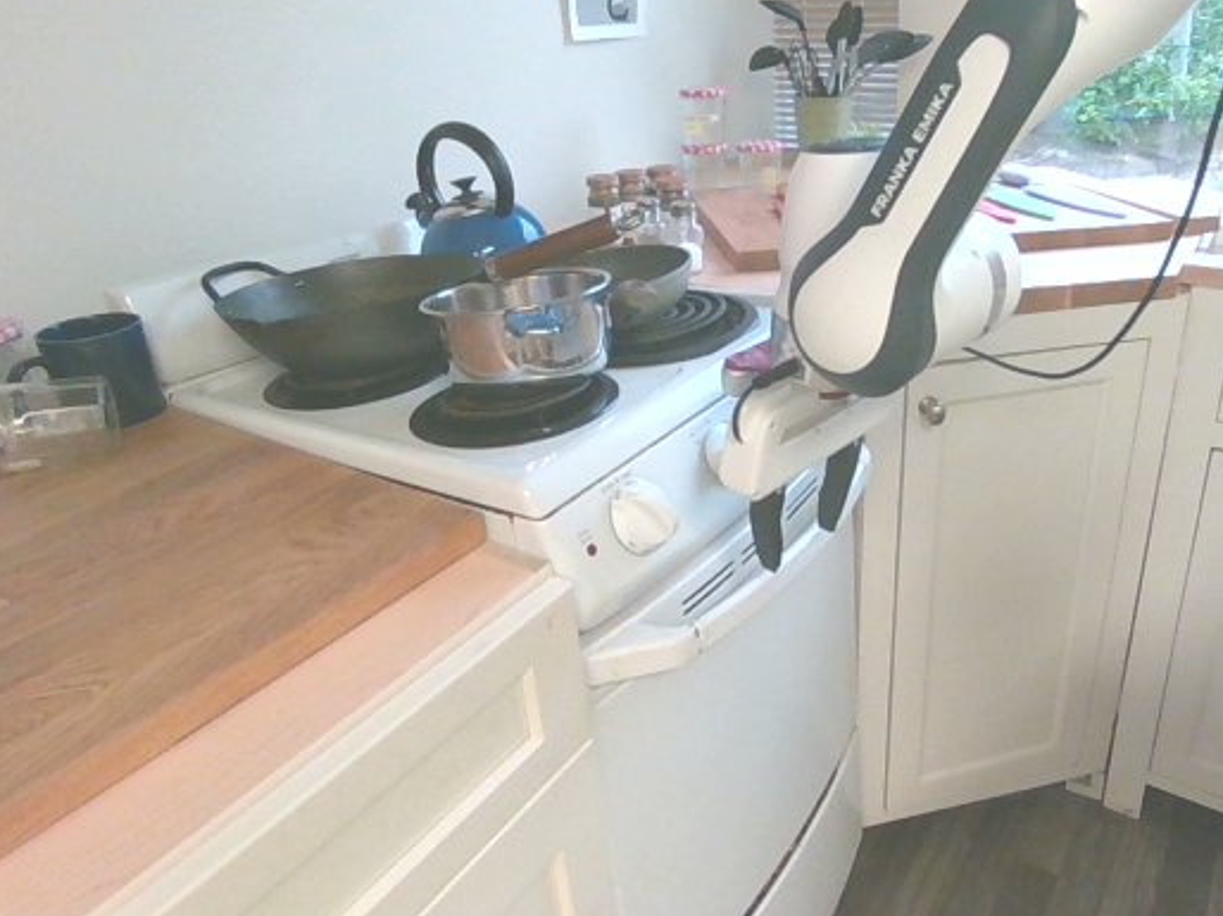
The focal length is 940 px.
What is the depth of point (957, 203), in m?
0.511
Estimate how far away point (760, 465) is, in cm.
69.3
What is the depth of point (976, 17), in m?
0.486
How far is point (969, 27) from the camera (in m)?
0.489
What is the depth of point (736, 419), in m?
0.685
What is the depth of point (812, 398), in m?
0.717
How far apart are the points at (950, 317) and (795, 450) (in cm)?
19.5
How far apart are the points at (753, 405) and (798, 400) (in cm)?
4.0
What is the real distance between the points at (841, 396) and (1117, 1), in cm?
34.2
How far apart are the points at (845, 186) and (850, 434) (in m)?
0.230
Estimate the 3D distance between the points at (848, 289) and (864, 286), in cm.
1.1
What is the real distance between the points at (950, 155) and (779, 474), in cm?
29.6
